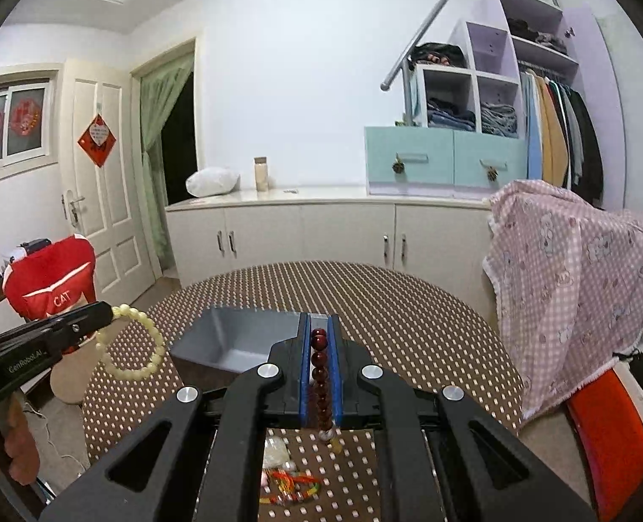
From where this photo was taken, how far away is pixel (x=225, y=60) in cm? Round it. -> 125 cm
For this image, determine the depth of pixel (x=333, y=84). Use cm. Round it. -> 120 cm
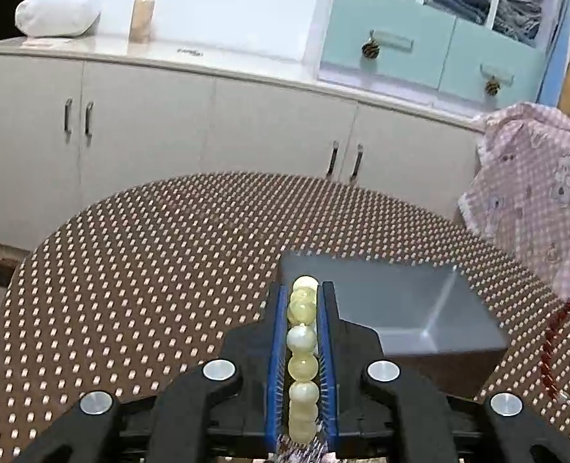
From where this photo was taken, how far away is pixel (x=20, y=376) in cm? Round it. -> 20 cm
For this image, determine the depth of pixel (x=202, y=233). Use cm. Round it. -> 39 cm
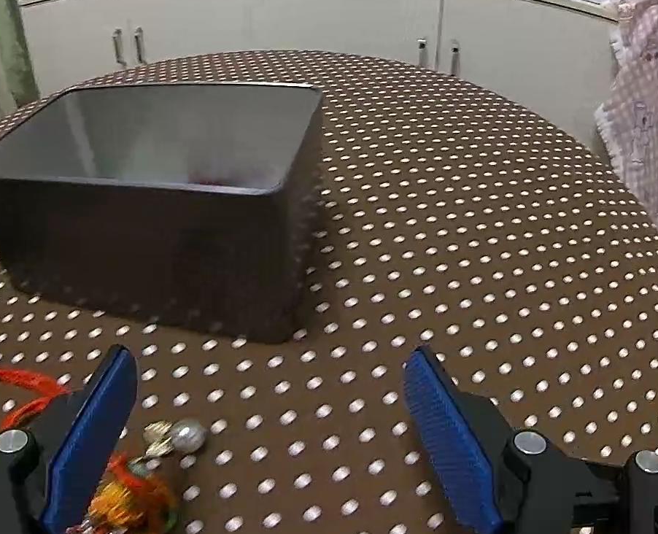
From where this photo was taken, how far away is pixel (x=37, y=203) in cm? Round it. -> 14 cm
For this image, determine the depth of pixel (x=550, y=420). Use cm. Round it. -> 15 cm
